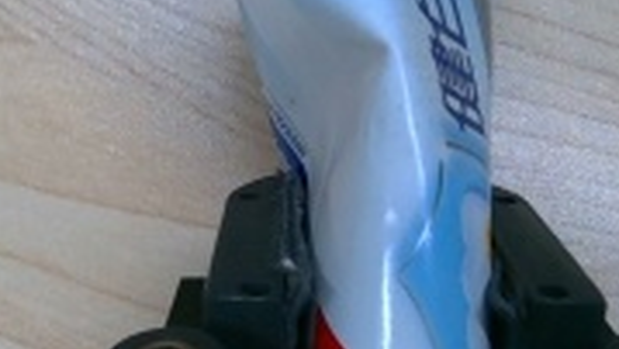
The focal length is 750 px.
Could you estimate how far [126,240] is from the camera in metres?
0.114

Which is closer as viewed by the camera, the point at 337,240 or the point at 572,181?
the point at 337,240

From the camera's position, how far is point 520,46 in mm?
123

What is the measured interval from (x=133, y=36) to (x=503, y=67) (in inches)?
2.35

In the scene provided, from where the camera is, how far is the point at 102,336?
4.35 inches

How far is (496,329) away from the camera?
0.082 m

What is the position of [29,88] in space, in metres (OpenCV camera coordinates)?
(-0.044, -0.014, 0.119)

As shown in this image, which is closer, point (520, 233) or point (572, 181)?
point (520, 233)

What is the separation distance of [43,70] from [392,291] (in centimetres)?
7.1

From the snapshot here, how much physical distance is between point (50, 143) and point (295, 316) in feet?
0.187

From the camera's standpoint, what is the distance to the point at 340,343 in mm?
80

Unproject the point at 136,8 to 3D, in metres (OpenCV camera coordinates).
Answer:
(-0.028, -0.027, 0.123)

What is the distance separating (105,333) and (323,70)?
2.11 inches

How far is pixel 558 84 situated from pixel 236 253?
0.216ft

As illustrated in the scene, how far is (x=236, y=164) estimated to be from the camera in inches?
4.61

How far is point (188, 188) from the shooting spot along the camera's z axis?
116 millimetres

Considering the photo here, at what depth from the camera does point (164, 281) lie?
0.370 ft

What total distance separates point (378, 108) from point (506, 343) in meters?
0.028

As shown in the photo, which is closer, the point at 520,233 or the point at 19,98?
the point at 520,233

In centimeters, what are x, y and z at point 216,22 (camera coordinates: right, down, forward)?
(-1.5, -2.4, 12.2)

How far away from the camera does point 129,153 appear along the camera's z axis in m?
0.117
